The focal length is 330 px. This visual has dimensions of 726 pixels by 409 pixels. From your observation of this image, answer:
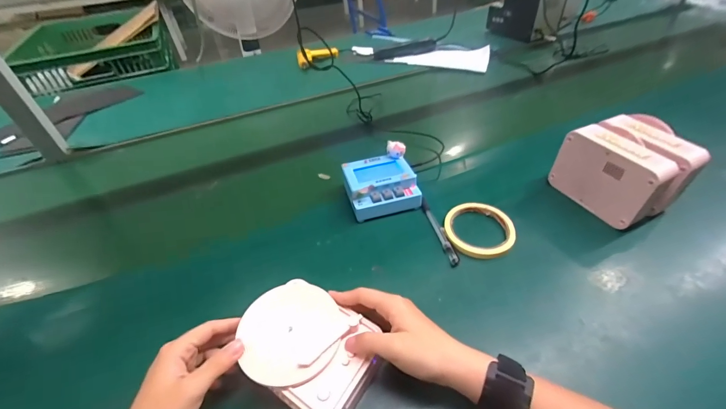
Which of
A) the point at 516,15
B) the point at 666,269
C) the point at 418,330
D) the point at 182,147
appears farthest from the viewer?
the point at 516,15

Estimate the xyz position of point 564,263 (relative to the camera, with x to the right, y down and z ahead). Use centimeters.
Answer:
(24.9, 7.3, 40.5)

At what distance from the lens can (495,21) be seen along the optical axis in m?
1.086

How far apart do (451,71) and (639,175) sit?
2.138 feet

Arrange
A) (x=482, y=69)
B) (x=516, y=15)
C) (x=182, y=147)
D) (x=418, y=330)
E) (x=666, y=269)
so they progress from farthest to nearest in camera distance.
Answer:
1. (x=516, y=15)
2. (x=482, y=69)
3. (x=182, y=147)
4. (x=666, y=269)
5. (x=418, y=330)

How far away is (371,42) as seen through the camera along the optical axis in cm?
118.6

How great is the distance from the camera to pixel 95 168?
727 mm

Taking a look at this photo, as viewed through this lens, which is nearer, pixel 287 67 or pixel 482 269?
pixel 482 269

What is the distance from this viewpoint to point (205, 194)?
1.931 feet

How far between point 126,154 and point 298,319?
675 millimetres

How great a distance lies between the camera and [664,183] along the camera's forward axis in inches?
16.25

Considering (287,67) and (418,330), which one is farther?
(287,67)

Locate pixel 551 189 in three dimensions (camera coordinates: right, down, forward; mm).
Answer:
(296, -24, 514)

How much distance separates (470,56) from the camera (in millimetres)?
967

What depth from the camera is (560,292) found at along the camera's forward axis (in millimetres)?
385

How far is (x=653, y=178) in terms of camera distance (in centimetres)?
38.5

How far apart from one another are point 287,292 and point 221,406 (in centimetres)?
12.1

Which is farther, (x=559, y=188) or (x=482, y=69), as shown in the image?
(x=482, y=69)

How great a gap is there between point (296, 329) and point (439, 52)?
95.7 centimetres

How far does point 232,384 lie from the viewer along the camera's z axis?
33.1 centimetres

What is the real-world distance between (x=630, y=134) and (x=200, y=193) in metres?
0.675

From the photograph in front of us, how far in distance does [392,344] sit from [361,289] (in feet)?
0.220

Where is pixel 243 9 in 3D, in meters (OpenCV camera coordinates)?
(-0.451, -0.732, 1.232)
